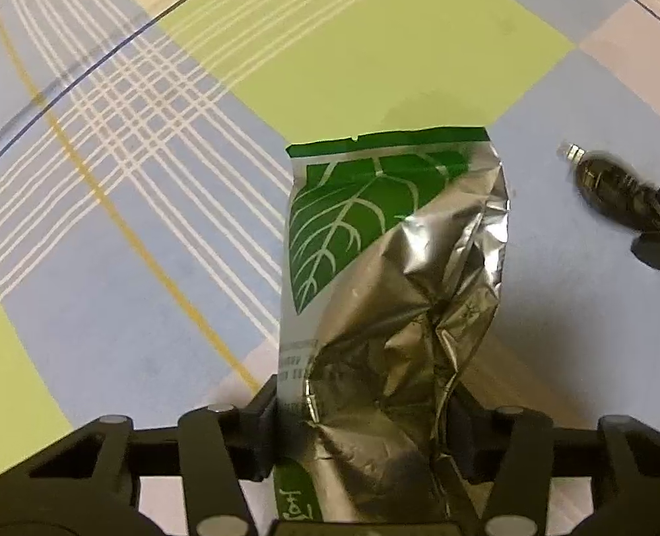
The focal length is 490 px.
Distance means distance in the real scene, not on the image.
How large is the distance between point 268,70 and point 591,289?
0.563ft

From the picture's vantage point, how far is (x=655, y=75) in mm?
209

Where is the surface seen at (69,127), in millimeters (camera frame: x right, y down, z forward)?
(-131, -69, 214)

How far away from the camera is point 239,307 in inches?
7.20

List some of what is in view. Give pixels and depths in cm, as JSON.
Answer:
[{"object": "crinkly silver bag", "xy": [396, 278], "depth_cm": 12.0}]

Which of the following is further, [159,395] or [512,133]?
[512,133]

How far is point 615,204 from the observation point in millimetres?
178

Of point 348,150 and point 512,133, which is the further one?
point 512,133

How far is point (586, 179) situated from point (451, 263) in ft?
0.337

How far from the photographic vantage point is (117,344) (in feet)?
0.593

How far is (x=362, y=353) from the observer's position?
114 millimetres

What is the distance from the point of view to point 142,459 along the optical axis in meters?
0.084

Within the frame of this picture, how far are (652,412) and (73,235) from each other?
25.5cm

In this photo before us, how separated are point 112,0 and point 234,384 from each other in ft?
0.752

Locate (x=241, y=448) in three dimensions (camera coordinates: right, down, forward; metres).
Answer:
(-0.019, 0.037, 0.097)

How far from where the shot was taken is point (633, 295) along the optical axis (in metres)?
0.175

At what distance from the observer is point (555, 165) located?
0.194m

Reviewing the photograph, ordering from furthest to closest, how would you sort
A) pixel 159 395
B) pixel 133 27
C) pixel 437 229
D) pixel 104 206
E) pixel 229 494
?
1. pixel 133 27
2. pixel 104 206
3. pixel 159 395
4. pixel 437 229
5. pixel 229 494
